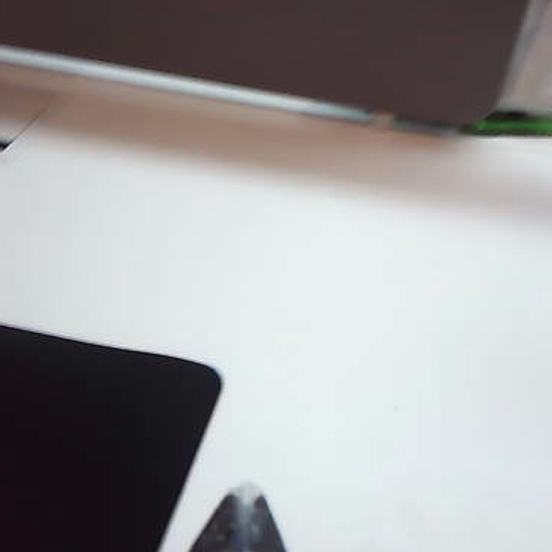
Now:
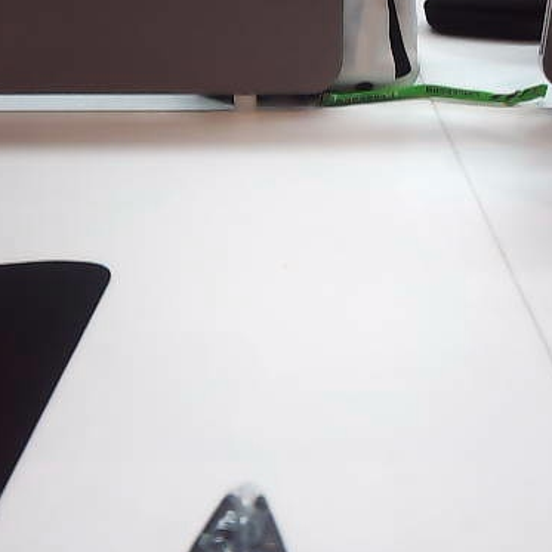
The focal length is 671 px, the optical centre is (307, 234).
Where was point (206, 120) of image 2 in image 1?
[335, 134]
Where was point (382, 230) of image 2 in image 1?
[503, 362]
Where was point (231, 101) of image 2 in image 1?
[367, 113]
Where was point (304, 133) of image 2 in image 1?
[438, 179]
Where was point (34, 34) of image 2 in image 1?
[175, 17]
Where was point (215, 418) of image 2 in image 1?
out of view
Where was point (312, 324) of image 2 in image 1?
[413, 500]
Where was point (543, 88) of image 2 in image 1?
out of view
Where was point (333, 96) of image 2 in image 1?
[479, 124]
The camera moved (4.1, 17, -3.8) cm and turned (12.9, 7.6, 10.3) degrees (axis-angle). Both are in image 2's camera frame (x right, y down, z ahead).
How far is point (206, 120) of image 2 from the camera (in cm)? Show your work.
In image 1: (335, 134)
Lens distortion: small
With the camera's turn undone = (335, 134) rotated by (-12.9, -7.6, -10.3) degrees = (241, 290)
Disparity in y = 290 - 120 = 170 px
Pixels from centre = 290 - 234 = 56 px
Depth = (focal length * move down - pixels from centre * move ahead) / disparity = (671 * 17 - 56 * (-3.8)) / 170 = (11407 - (-212.8)) / 170 = 11619.8 / 170 = 68.4 cm
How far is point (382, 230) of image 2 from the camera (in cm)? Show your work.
In image 1: (503, 362)
Lens distortion: small
With the camera's turn undone = (503, 362) rotated by (-12.9, -7.6, -10.3) degrees = (453, 489)
Disparity in y = 489 - 230 = 259 px
Pixels from centre = 489 - 234 = 255 px
Depth = (focal length * move down - pixels from centre * move ahead) / disparity = (671 * 17 - 255 * (-3.8)) / 259 = (11407 - (-969)) / 259 = 12376 / 259 = 47.8 cm
